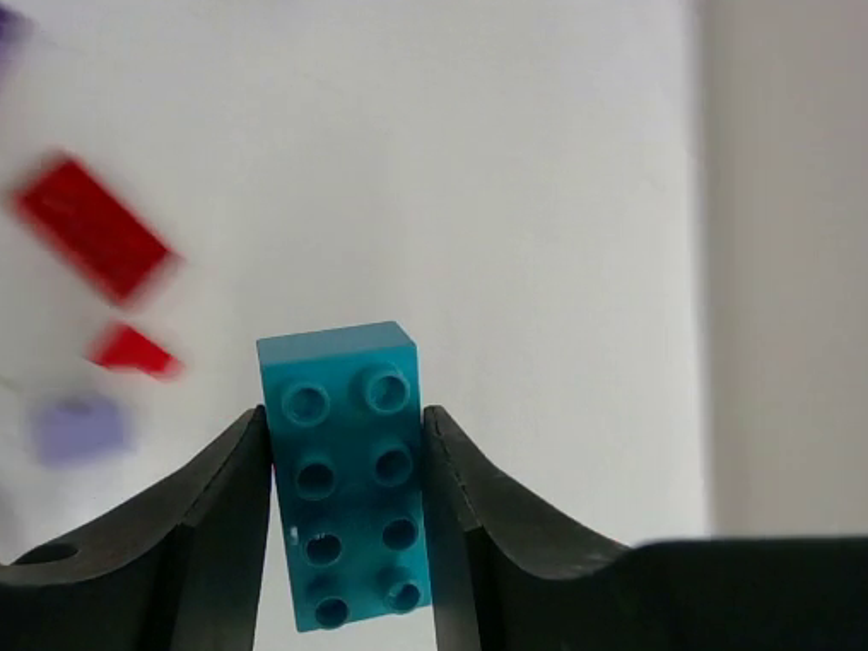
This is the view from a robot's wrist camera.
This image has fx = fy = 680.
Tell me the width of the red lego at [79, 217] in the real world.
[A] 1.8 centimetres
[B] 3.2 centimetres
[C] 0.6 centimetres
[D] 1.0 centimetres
[B]
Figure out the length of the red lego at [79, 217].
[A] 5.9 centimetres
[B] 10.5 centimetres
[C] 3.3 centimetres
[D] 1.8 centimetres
[A]
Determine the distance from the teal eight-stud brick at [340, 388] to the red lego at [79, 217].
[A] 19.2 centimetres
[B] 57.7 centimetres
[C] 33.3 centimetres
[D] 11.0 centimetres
[A]
